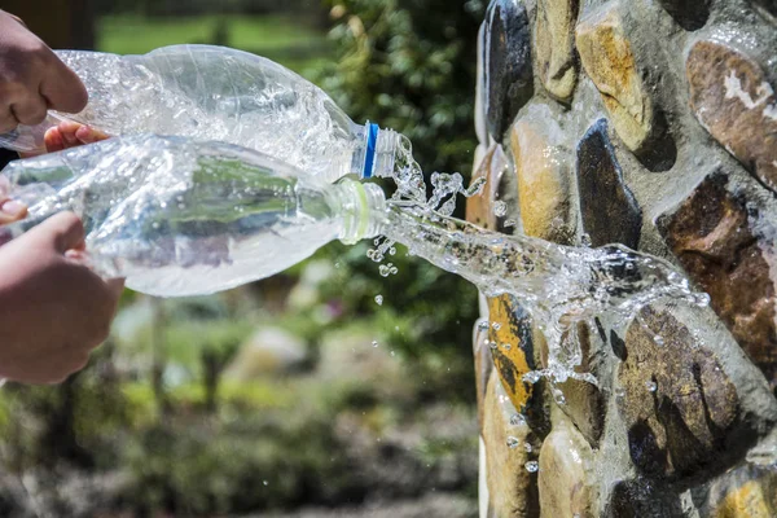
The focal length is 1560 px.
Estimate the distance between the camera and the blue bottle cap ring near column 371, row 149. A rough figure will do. Depth: 94 cm.
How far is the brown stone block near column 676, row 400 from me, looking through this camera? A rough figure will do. The brown stone block near column 676, row 400 sits about 74 cm away.
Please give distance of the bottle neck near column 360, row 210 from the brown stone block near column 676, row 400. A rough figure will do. About 18 cm apart.
